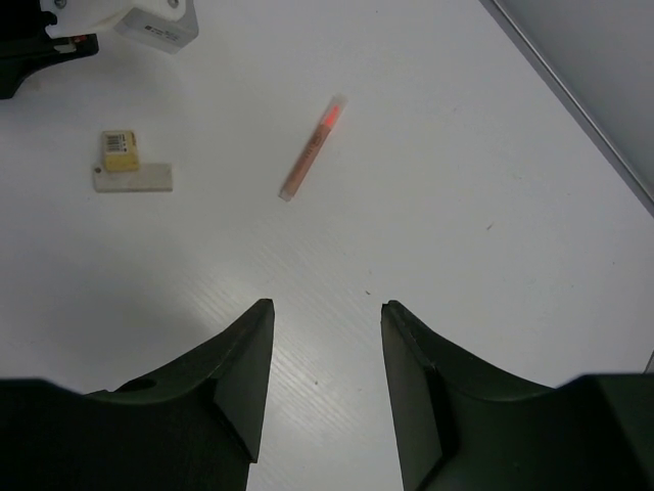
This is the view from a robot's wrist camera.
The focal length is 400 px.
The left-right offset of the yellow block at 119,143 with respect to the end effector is 16cm left.
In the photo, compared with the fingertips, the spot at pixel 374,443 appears lower.
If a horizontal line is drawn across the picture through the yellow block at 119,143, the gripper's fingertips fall below it.
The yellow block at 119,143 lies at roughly 30cm from the camera.
